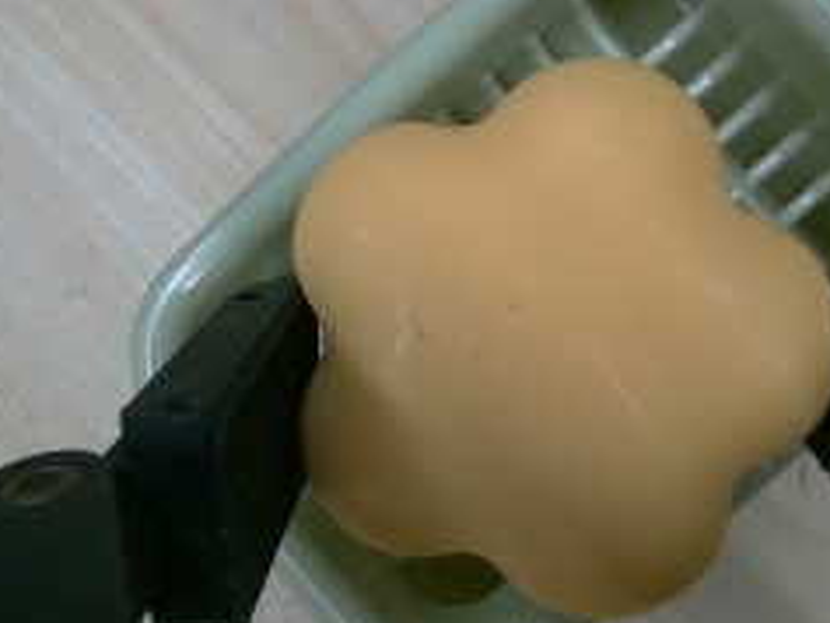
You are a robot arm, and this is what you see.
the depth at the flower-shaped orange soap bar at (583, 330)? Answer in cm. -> Roughly 7.1 cm from the viewpoint.
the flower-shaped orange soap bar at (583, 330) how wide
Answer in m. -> Approximately 0.051 m.
